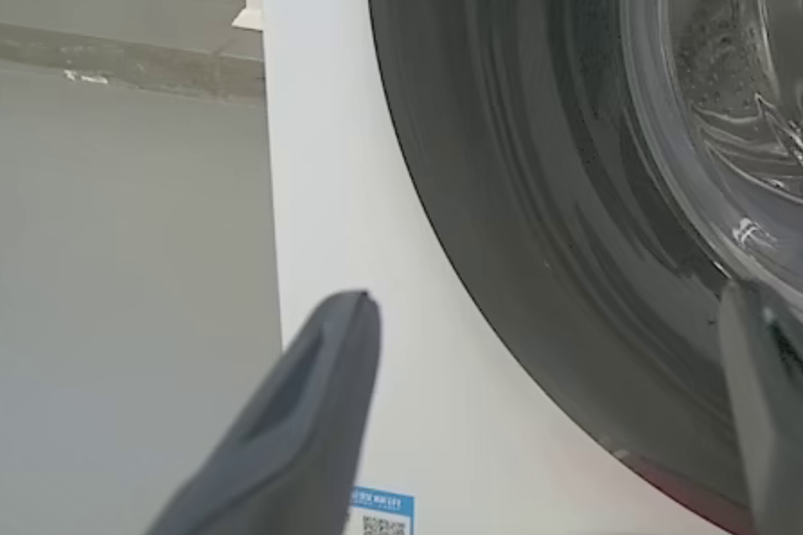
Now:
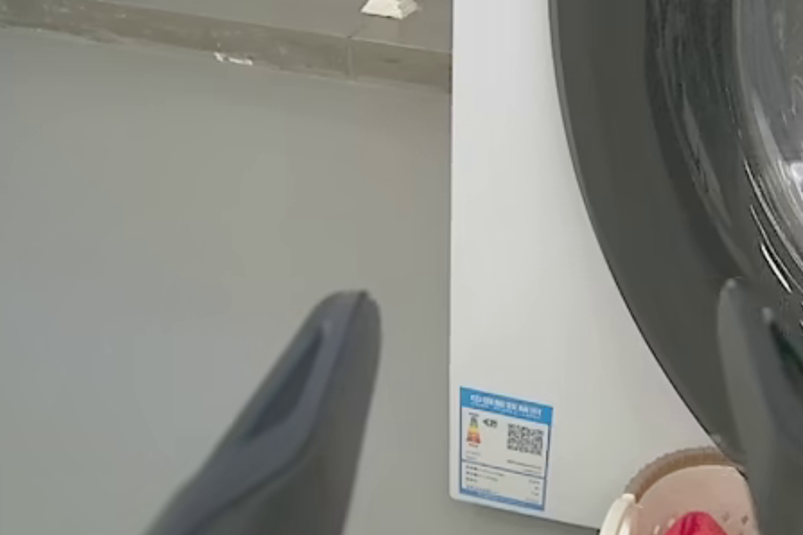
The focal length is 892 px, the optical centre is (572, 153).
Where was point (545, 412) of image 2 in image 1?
[405, 502]
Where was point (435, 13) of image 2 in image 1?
hidden
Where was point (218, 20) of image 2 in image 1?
[69, 36]
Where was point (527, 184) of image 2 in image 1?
[374, 238]
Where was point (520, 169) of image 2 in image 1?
[365, 222]
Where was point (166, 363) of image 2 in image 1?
out of view
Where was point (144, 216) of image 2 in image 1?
out of view
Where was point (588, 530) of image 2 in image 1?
out of view
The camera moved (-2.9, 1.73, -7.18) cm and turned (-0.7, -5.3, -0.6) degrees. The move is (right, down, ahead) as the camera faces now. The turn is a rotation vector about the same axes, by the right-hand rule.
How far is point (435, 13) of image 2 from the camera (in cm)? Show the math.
In image 1: hidden, so can't triangulate
Depth by eye ≈ 117.5 cm
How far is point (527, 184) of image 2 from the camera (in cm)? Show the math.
In image 1: (374, 238)
Lens distortion: small
Corrected for the turn = (374, 238) rotated by (0.7, 5.3, 0.6) degrees = (458, 224)
Disparity in x = 458 - 527 = -69 px
Pixels from centre = 458 - 572 = -114 px
Depth = (focal length * move right - pixels from centre * move ahead) / disparity = (892 * (-2.9) - (-114) * (-7.18)) / (-69) = (-2586.8 - 818.52) / (-69) = -3405.32 / (-69) = 49.4 cm
